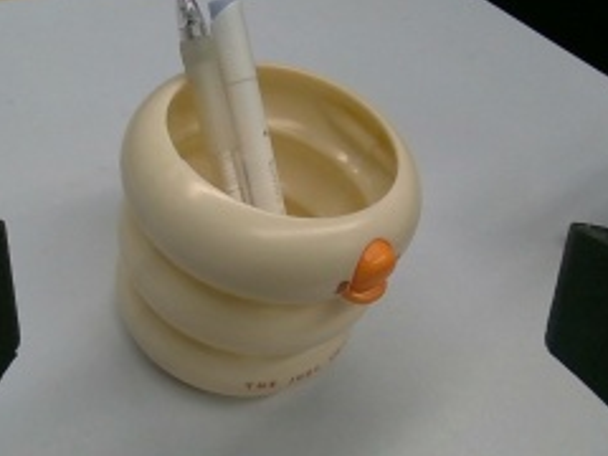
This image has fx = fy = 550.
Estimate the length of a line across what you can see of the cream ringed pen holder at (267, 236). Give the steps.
Real size ≈ 9.8 cm
Edge pixels: (119, 224), (410, 236)
Size in the image = √((410 - 119)² + (236 - 224)²) = 291 px
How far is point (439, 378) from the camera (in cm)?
24.7
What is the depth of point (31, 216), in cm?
26.1
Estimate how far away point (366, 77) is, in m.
0.406
